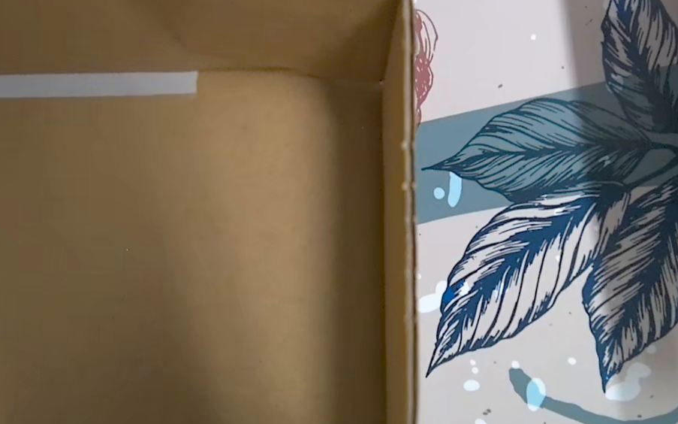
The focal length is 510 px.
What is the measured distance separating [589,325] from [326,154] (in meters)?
0.390

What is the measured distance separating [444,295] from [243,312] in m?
0.376

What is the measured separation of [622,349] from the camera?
1.368 ft

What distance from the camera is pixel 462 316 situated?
471mm

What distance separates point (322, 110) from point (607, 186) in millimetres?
357

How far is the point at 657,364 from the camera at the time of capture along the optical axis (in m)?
0.406

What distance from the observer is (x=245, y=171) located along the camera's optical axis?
126 mm

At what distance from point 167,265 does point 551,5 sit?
38.2 centimetres

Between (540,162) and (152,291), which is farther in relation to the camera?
(540,162)

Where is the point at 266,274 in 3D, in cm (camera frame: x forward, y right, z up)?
(12.4, -1.6, -1.4)

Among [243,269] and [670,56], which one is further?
[670,56]

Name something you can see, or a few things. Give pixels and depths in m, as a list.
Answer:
- back wall (400, 234): 0.105 m

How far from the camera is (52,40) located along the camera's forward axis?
129mm

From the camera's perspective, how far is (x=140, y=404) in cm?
12.3

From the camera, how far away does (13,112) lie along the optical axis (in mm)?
132

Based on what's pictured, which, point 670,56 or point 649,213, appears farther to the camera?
point 649,213

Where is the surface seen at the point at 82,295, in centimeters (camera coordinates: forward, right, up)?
(12.7, -5.9, -1.8)

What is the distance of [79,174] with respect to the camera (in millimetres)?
129
